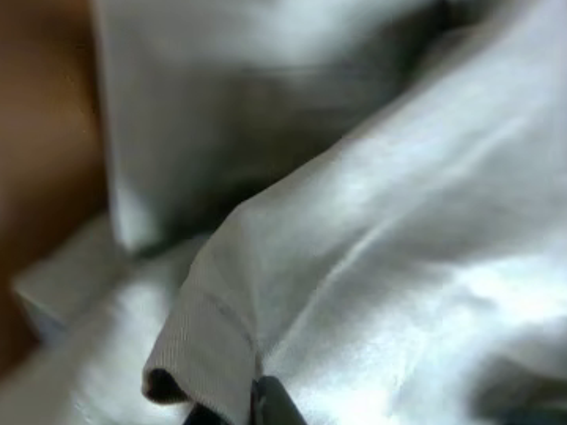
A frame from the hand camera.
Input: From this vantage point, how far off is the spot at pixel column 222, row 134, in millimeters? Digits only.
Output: 176
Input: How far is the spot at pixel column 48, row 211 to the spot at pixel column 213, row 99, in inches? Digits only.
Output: 2.6
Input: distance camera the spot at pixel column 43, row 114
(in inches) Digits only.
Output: 5.9
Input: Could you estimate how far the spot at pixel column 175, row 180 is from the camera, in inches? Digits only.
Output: 6.6
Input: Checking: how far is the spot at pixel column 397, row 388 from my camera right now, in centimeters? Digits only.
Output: 22.5
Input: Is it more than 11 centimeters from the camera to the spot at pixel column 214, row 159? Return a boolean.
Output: true
